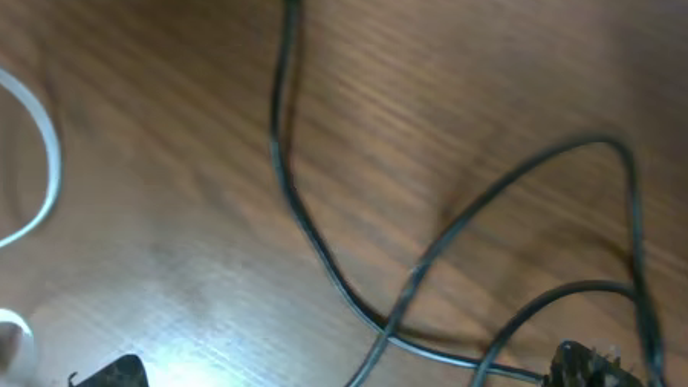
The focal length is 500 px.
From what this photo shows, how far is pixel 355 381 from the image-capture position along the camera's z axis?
0.235 meters

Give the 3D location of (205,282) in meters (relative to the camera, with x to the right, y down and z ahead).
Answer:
(-0.070, 0.045, 0.247)

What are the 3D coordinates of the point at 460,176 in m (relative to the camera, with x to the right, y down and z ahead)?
(0.058, -0.008, 0.246)

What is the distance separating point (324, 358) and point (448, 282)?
0.071 metres

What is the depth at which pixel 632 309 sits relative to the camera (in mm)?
233

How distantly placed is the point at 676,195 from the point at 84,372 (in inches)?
12.02

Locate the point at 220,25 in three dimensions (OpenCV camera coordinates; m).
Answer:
(-0.065, -0.088, 0.265)

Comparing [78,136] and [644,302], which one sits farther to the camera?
[78,136]

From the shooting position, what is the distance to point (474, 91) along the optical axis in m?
0.252

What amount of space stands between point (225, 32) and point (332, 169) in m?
0.093

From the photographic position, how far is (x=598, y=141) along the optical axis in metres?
0.245

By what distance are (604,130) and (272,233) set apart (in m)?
0.171

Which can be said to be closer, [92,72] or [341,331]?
[341,331]

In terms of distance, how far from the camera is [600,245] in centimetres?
23.8

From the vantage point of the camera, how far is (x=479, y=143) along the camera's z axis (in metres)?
0.248

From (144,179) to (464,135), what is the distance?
0.165 meters

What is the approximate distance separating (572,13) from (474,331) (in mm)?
166

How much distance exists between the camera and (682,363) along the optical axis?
0.750 ft

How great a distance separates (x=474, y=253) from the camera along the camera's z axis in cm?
24.1

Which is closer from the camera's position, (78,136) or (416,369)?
(416,369)

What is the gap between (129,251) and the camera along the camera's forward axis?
0.825 ft
